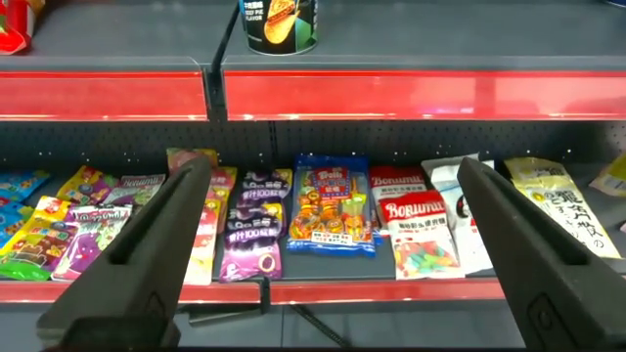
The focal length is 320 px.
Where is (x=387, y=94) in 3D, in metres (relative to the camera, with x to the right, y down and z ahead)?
(0.061, -0.073, 0.263)

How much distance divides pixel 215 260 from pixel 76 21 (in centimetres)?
40.1

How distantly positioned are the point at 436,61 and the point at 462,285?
1.502 feet

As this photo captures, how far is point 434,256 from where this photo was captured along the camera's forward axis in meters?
0.58

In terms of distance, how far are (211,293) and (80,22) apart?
430mm

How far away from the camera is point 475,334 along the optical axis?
35.37 inches

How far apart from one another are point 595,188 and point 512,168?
0.18 metres

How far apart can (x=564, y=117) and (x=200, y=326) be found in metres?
0.91

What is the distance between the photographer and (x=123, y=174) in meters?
0.74

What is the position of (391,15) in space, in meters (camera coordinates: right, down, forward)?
(0.083, -0.179, 0.336)

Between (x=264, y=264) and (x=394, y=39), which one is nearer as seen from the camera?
(x=394, y=39)

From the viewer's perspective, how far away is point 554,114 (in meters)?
0.27

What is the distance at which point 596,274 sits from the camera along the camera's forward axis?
0.252ft

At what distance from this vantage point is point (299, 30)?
0.26 meters

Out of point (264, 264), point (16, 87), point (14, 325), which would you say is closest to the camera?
point (16, 87)

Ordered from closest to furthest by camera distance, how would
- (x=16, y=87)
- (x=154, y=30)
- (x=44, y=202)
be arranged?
(x=16, y=87) → (x=154, y=30) → (x=44, y=202)

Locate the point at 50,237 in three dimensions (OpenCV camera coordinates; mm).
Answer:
(-514, 105, 612)

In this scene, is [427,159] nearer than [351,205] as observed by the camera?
No

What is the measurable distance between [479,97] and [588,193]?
0.65 meters

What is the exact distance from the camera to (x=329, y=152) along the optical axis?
2.348 feet

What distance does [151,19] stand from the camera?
324 millimetres

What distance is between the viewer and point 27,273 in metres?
0.57

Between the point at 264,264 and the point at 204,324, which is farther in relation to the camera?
the point at 204,324
